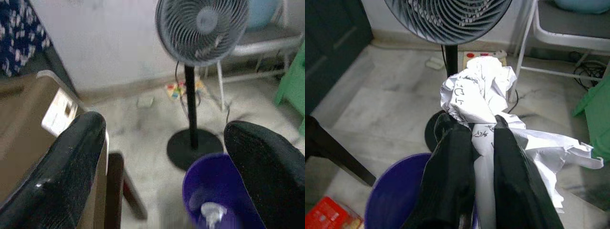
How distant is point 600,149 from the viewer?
70.6 centimetres

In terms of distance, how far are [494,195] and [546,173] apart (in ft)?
0.107

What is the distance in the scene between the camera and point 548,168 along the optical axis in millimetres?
86

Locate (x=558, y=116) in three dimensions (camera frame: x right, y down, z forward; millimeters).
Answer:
(491, 15, 936)

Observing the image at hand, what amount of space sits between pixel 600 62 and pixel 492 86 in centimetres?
130.4

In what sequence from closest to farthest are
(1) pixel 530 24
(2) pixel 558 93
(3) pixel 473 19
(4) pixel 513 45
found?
1. (3) pixel 473 19
2. (1) pixel 530 24
3. (2) pixel 558 93
4. (4) pixel 513 45

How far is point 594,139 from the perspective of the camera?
0.742 meters

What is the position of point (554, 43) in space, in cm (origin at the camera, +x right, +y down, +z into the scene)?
(37.3, -26.7, 73.3)

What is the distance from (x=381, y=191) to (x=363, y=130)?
1.673 feet

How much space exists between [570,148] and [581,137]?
943 millimetres

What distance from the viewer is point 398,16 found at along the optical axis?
389mm

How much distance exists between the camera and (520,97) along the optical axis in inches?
40.18

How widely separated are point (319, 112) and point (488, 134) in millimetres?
1185

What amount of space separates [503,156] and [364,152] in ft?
3.048

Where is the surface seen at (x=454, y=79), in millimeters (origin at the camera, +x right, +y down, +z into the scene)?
(-1, -17, 95)

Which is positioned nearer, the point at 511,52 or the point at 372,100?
the point at 372,100

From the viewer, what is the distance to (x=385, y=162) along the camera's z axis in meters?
0.843

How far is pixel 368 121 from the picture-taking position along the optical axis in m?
0.964

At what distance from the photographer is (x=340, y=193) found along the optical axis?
782 mm

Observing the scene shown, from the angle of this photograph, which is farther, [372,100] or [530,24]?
[372,100]

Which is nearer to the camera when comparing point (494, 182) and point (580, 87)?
point (494, 182)

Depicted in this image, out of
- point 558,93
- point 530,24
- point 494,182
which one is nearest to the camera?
point 494,182

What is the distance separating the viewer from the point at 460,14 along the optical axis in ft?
1.259
